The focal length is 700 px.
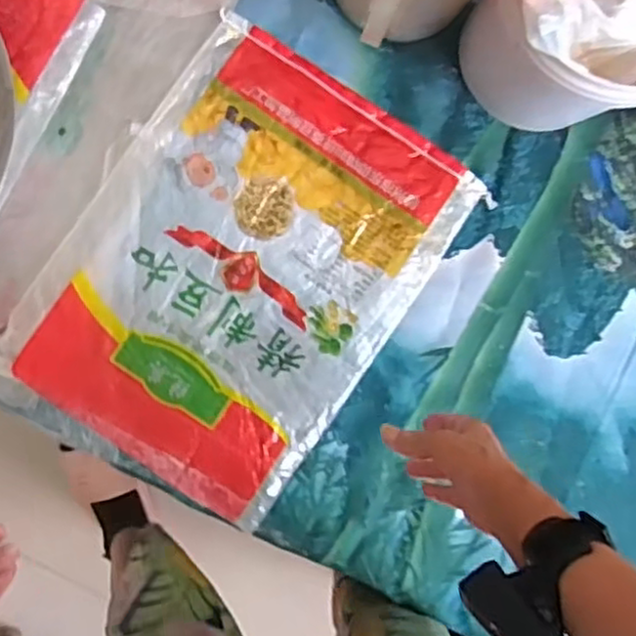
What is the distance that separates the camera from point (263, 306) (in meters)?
0.76

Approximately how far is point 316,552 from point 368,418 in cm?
15.4

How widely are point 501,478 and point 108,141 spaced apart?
512 mm

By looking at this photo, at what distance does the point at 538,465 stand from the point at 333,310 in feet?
0.92

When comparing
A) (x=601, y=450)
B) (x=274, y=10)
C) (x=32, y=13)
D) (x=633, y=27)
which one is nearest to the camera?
(x=633, y=27)

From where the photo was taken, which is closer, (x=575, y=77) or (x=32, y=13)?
(x=575, y=77)

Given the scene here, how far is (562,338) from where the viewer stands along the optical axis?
82.2cm

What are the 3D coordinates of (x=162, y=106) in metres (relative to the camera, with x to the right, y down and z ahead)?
(-0.173, -0.236, 0.723)

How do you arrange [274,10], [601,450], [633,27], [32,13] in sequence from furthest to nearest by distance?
[601,450]
[274,10]
[32,13]
[633,27]

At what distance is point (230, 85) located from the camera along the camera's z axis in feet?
2.41

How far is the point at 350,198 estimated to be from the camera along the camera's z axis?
76.6cm

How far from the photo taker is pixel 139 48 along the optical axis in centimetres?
72.5

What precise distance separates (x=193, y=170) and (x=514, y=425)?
45.0 centimetres

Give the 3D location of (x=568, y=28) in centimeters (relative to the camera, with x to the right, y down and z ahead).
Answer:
(20.7, -25.0, 60.1)

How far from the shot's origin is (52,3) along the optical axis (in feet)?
2.25

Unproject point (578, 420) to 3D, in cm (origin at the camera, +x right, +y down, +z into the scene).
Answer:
(27.5, 10.2, 83.0)

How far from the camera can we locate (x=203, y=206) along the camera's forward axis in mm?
738

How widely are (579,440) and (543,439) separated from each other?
39 millimetres

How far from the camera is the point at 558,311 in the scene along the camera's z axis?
0.82 m

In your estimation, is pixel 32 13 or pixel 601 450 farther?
pixel 601 450

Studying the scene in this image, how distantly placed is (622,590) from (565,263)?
441 mm

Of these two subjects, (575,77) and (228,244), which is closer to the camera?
(575,77)

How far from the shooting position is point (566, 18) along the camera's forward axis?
1.939ft
